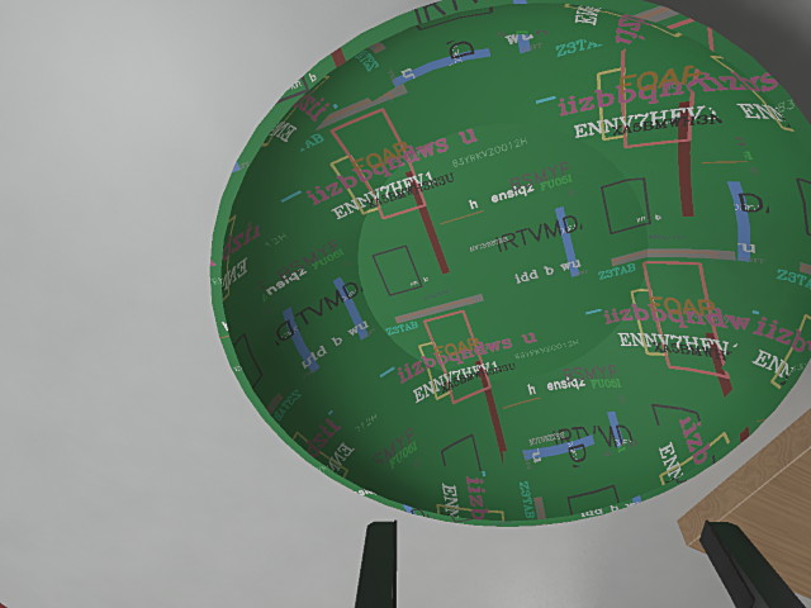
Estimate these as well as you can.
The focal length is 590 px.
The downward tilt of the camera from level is 59 degrees.
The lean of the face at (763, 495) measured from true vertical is 89 degrees.
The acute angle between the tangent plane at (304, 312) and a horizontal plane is 40 degrees.
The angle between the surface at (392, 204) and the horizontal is 0 degrees.
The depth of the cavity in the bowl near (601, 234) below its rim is 4.8 cm.
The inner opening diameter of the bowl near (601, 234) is 21.4 cm.
